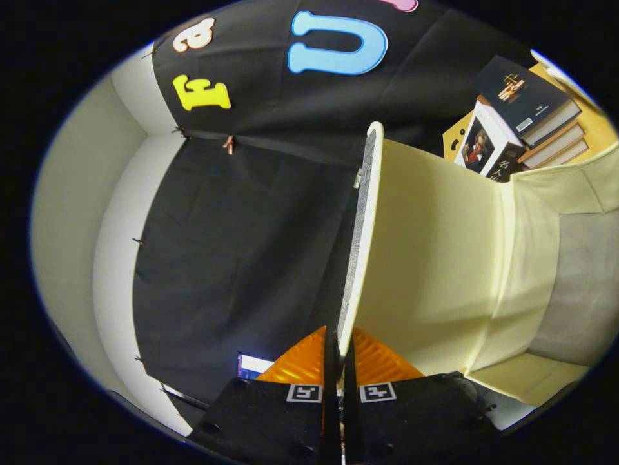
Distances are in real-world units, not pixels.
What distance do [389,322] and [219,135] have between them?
1226mm

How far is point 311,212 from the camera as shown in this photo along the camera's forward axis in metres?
0.900

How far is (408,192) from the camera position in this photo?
0.148 m

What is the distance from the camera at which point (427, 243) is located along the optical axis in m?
0.145

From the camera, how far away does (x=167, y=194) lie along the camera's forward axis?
937 millimetres

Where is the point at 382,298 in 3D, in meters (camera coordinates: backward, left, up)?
(-0.141, -0.052, -0.055)

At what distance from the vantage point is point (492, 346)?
0.128 metres

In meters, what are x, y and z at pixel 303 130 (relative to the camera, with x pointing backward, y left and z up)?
(-0.820, 0.042, 0.506)

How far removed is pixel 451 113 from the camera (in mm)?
479

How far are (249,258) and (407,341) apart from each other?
2.627 feet

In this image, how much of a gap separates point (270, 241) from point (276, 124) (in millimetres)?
589

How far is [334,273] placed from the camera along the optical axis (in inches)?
33.28

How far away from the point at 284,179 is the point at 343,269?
1.727ft

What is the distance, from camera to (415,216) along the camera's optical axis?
0.481ft

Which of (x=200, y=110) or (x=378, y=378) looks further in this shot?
(x=200, y=110)

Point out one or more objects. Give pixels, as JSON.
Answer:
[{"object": "pale-yellow storage box", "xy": [567, 259]}]

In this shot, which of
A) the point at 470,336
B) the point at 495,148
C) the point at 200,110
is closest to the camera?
the point at 470,336

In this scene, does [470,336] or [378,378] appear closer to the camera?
[378,378]
